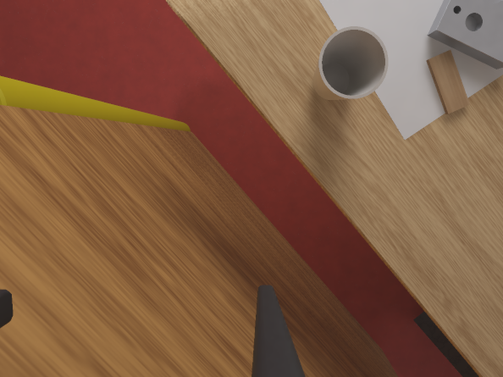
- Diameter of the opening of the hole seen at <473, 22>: 2 centimetres
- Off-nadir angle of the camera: 9 deg
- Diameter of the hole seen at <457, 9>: 1 centimetre
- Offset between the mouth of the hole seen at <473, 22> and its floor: 1 centimetre
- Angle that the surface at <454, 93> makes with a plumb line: 90 deg
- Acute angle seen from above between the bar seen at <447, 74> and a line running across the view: 66 deg
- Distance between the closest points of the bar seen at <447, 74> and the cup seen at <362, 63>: 10 centimetres
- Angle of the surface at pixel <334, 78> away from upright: 90 deg
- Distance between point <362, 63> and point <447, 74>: 12 centimetres
